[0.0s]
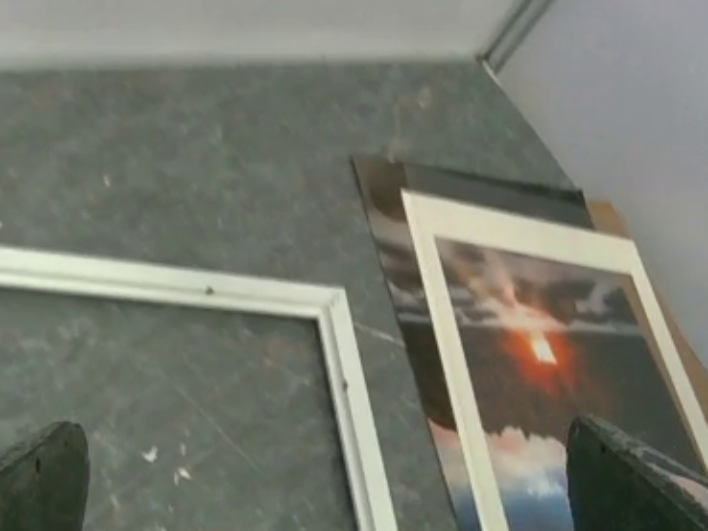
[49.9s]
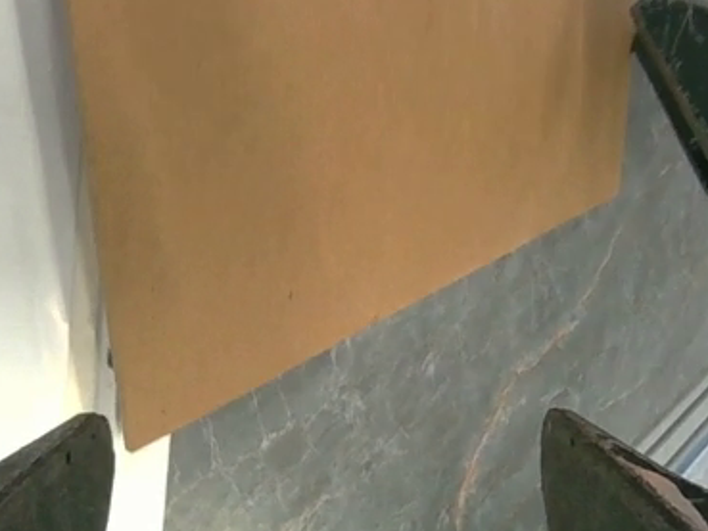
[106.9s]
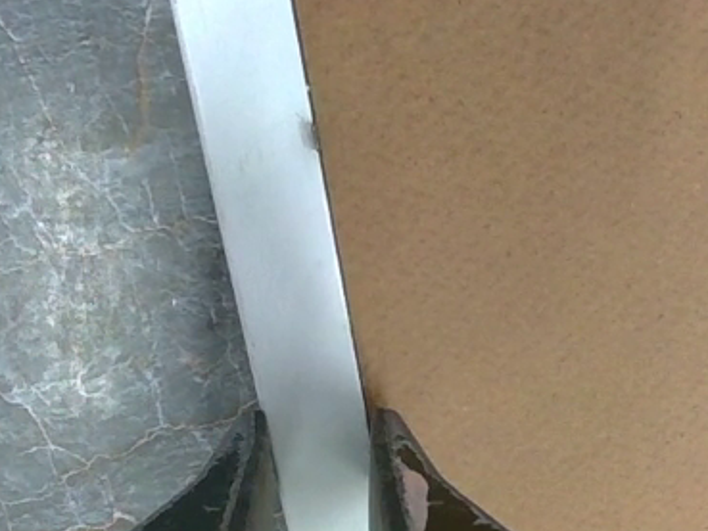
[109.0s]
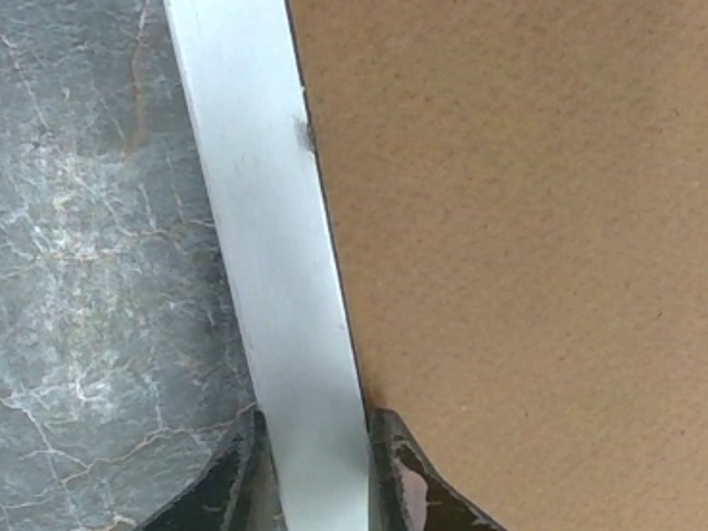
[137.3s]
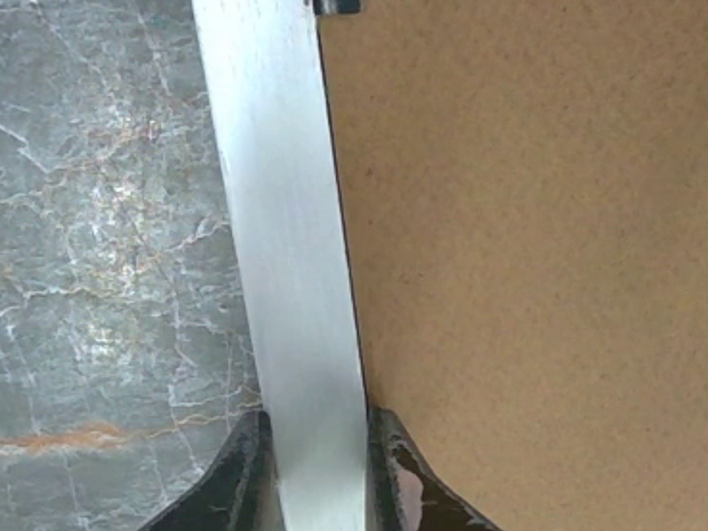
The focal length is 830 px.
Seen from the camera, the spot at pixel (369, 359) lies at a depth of 16.0cm.
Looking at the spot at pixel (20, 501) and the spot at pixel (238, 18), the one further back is the spot at pixel (20, 501).
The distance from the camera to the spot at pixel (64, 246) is 15.8cm.
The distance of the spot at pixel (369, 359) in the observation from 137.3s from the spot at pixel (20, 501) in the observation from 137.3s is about 8.2cm.
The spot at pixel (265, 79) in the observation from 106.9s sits 14.3cm from the camera.
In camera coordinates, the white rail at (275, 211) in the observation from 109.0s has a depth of 14.9cm.
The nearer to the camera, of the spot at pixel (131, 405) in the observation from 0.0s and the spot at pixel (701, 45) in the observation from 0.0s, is the spot at pixel (131, 405) in the observation from 0.0s.
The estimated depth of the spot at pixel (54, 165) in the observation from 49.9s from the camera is 17.8cm.
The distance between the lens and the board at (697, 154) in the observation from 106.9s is 15.2cm.
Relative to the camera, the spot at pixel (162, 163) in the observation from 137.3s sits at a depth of 15.5cm.
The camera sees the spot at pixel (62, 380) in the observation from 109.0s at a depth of 16.1cm.
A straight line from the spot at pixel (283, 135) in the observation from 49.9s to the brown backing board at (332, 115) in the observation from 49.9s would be 2.1cm long.
